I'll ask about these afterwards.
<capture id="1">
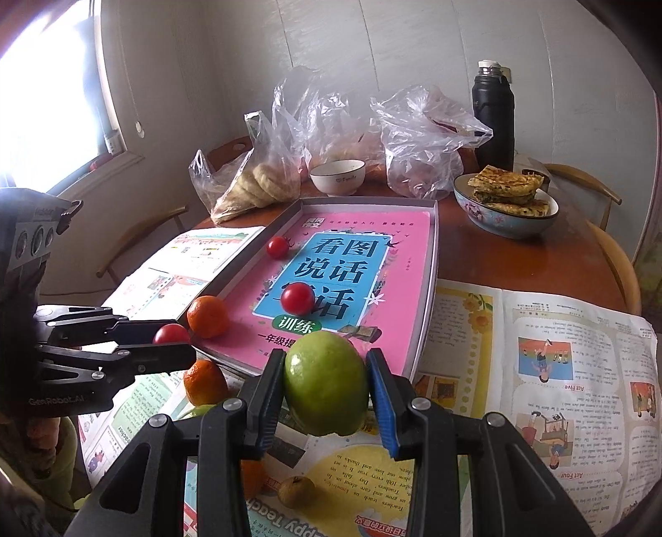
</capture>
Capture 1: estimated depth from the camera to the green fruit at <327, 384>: 92 millimeters.
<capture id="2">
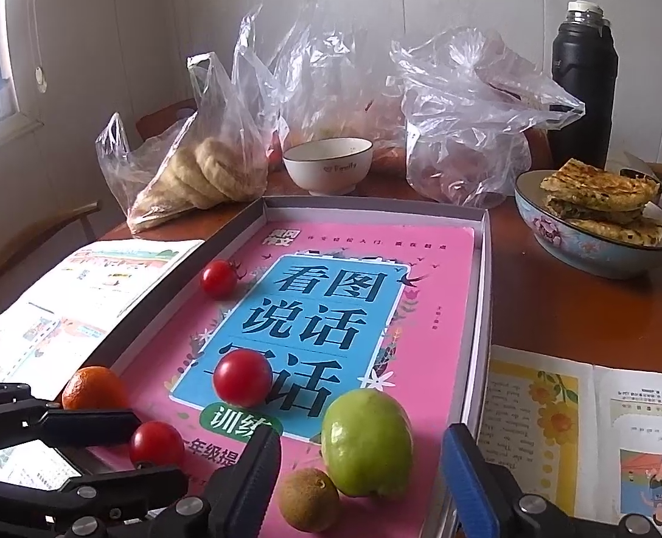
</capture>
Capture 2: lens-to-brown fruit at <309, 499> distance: 119 millimeters.
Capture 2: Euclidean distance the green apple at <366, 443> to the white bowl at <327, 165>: 348 millimeters.
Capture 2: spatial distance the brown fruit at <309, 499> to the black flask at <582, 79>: 566 millimeters.
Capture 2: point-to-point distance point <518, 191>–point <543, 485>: 261 millimeters.
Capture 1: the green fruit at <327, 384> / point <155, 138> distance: 1295 millimeters.
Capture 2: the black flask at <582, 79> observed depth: 385 millimeters.
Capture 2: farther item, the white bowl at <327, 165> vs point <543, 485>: The white bowl at <327, 165>.
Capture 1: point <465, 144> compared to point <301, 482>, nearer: Point <301, 482>.
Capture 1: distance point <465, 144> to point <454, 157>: 59 millimeters.
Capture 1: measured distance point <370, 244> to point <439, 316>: 136 millimeters.
